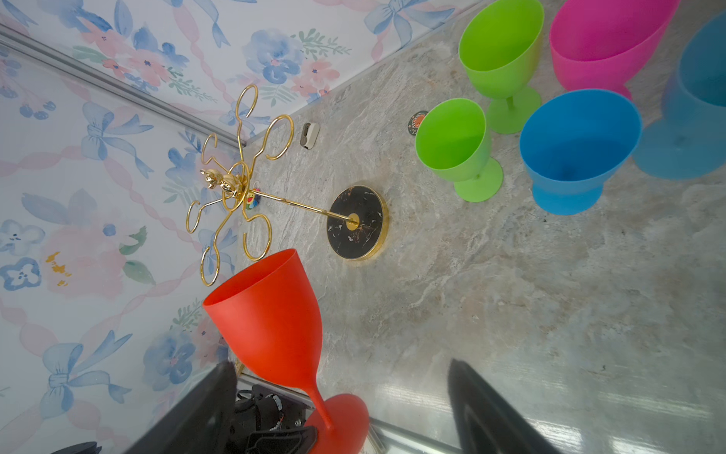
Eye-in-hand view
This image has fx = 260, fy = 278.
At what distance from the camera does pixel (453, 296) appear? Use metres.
Roughly 0.447 m
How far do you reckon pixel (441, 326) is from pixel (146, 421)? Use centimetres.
Roughly 79.8 cm
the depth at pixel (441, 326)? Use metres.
Roughly 0.451 m
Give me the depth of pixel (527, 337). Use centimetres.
Roughly 38.6 cm
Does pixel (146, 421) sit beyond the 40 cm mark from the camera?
Yep
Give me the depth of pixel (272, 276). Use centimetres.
Roughly 18.3 cm
